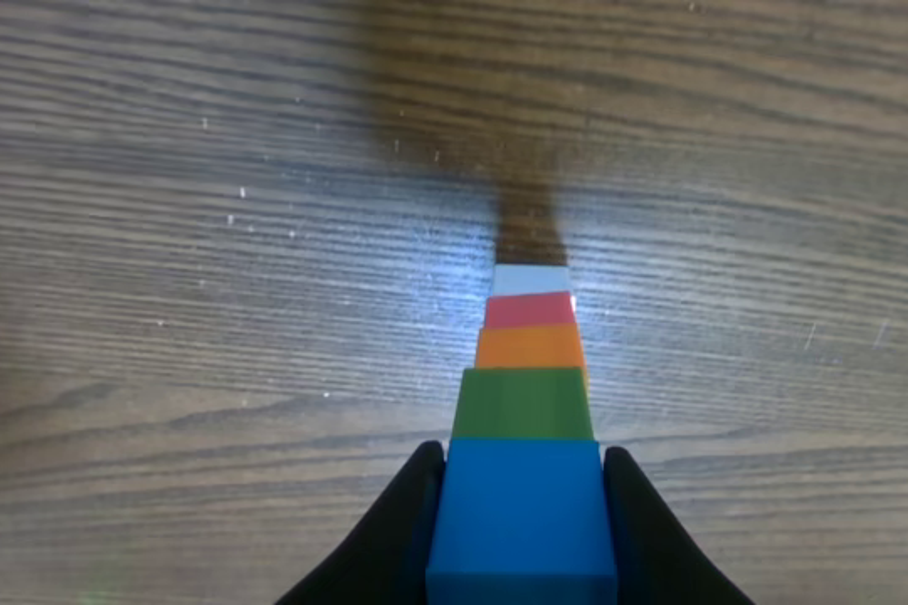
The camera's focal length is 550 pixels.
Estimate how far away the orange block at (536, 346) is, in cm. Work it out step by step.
Actual size ≈ 2.5 cm
Endpoints: (478, 345), (581, 347)
Size in the image = √((581 − 478)² + (347 − 345)²) = 103 px
Depth = focal length × actual size ÷ size in the image = 550 × 2.5 ÷ 103 = 13.3 cm
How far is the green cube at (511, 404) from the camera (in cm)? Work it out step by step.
Actual size ≈ 2.5 cm
Endpoints: (458, 404), (587, 404)
Size in the image = 587 − 458 = 129 px
Depth = focal length × actual size ÷ size in the image = 550 × 2.5 ÷ 129 = 10.7 cm
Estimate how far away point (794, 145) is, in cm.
17.6
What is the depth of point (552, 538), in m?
0.08
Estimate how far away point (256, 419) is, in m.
0.22
